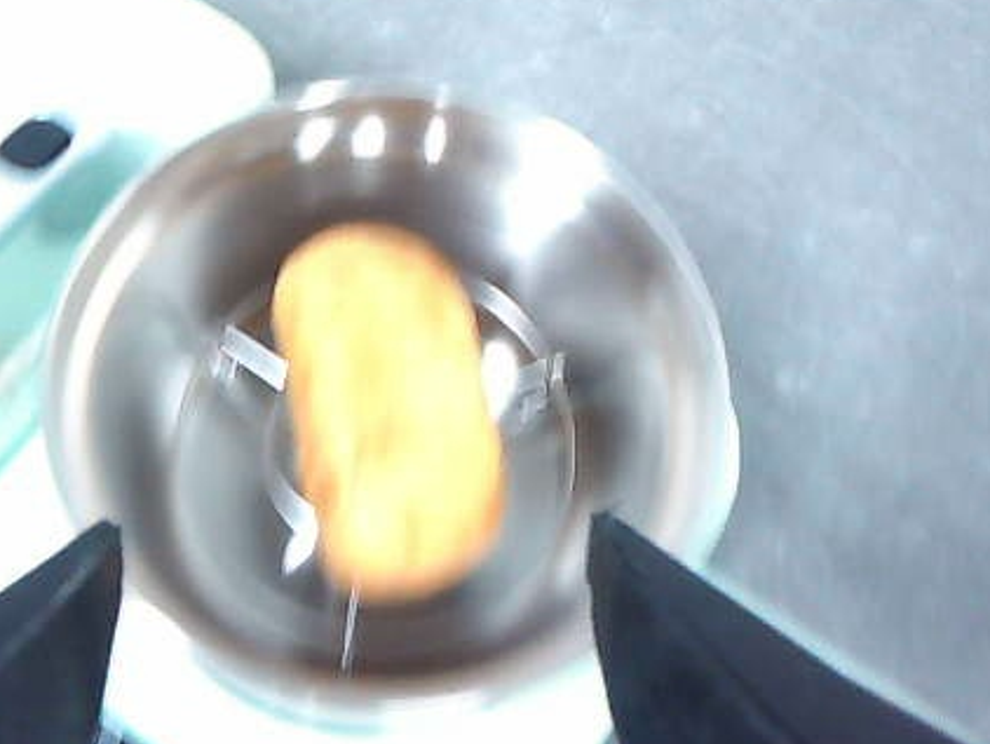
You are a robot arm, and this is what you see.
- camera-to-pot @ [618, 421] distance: 27 cm.
